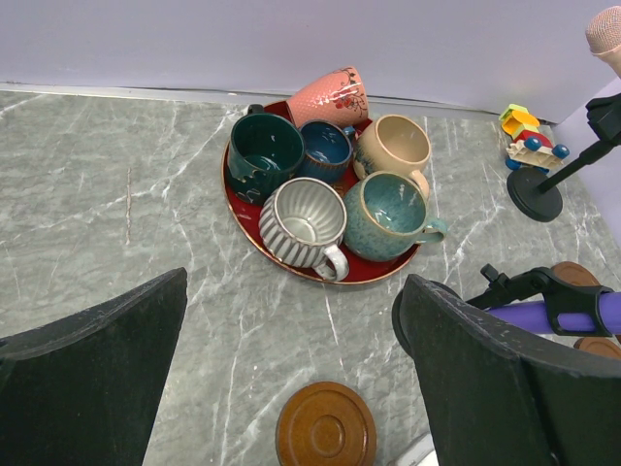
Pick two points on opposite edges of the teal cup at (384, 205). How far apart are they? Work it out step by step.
True size ≈ 10.5 cm
Edges: (373, 173), (402, 253)
Size in the image = √((402 − 373)² + (253 − 173)²) = 85 px
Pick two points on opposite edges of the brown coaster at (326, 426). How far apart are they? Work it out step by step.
True size ≈ 10.6 cm
Edges: (277, 423), (374, 423)
Size in the image = 374 − 277 = 97 px
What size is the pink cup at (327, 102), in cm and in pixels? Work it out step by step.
True size ≈ 10.5 cm
Edges: (291, 115), (364, 91)
Size in the image = √((364 − 291)² + (115 − 91)²) = 77 px
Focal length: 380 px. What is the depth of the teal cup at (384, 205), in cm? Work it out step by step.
Distance = focal length × true size ÷ size in the image = 380 × 10.5 ÷ 85 = 46.9 cm
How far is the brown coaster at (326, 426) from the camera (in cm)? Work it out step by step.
Distance = focal length × true size ÷ size in the image = 380 × 10.6 ÷ 97 = 41.5 cm
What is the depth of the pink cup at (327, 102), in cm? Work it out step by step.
Distance = focal length × true size ÷ size in the image = 380 × 10.5 ÷ 77 = 51.8 cm
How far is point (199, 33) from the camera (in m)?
0.500
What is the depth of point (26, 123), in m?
0.461
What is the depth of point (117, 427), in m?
0.098
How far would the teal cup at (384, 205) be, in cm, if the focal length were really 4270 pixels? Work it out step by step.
Distance = focal length × true size ÷ size in the image = 4270 × 10.5 ÷ 85 = 527.5 cm
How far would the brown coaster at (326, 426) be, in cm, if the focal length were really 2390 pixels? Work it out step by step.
Distance = focal length × true size ÷ size in the image = 2390 × 10.6 ÷ 97 = 261.2 cm
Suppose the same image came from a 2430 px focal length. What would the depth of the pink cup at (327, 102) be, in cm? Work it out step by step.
Distance = focal length × true size ÷ size in the image = 2430 × 10.5 ÷ 77 = 331.4 cm
